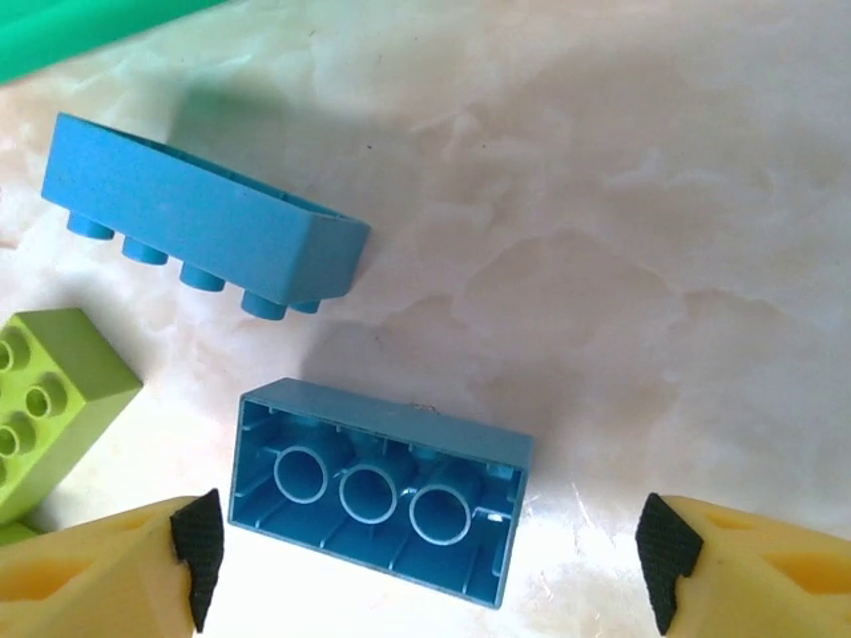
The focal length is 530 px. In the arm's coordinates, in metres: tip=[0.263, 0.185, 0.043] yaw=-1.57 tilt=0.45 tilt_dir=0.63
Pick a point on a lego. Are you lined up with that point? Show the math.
Lego: pixel (406, 492)
Going straight down, the gripper lands at: (445, 494)
Offset right in the picture: about -0.010 m
Offset up in the picture: about -0.003 m
Picture right, in the arm's axes = (cos(yaw), sin(yaw)) = (cos(-1.57), sin(-1.57)) = (0.001, -1.000)
Picture up, in the arm's axes = (-sin(yaw), cos(yaw)) = (1.000, 0.001)
Move = offset right * picture right + offset up * picture up = -0.010 * (0.001, -1.000) + (-0.003) * (1.000, 0.001) = (-0.003, 0.010) m
Goal = tip + move = (0.263, 0.185) + (-0.003, 0.010) = (0.260, 0.195) m
Distance to move = sqrt((-0.003)^2 + 0.010^2) = 0.010 m
Lined up (within 0.02 m)? 0.010 < 0.02, so yes
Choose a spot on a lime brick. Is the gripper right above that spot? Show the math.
Lime brick: pixel (67, 384)
Going straight down, the gripper lands at: (445, 494)
Offset right in the picture: about -0.101 m
Offset up in the picture: about 0.016 m
Picture right, in the arm's axes = (cos(yaw), sin(yaw)) = (cos(-1.57), sin(-1.57)) = (0.001, -1.000)
Picture up, in the arm's axes = (-sin(yaw), cos(yaw)) = (1.000, 0.001)
Move = offset right * picture right + offset up * picture up = -0.101 * (0.001, -1.000) + 0.016 * (1.000, 0.001) = (0.016, 0.101) m
Goal = tip + move = (0.263, 0.185) + (0.016, 0.101) = (0.279, 0.286) m
Distance to move = sqrt(0.016^2 + 0.101^2) = 0.102 m
Lined up (within 0.02 m)? 0.102 >= 0.02, so no
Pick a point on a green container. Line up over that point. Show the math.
Green container: pixel (43, 32)
Going straight down, the gripper lands at: (445, 494)
Offset right in the picture: about -0.084 m
Offset up in the picture: about 0.095 m
Picture right, in the arm's axes = (cos(yaw), sin(yaw)) = (cos(-1.57), sin(-1.57)) = (0.001, -1.000)
Picture up, in the arm's axes = (-sin(yaw), cos(yaw)) = (1.000, 0.001)
Move = offset right * picture right + offset up * picture up = -0.084 * (0.001, -1.000) + 0.095 * (1.000, 0.001) = (0.095, 0.084) m
Goal = tip + move = (0.263, 0.185) + (0.095, 0.084) = (0.358, 0.269) m
Distance to move = sqrt(0.095^2 + 0.084^2) = 0.127 m
Lined up before moving (within 0.02 m)? 0.127 >= 0.02, so no
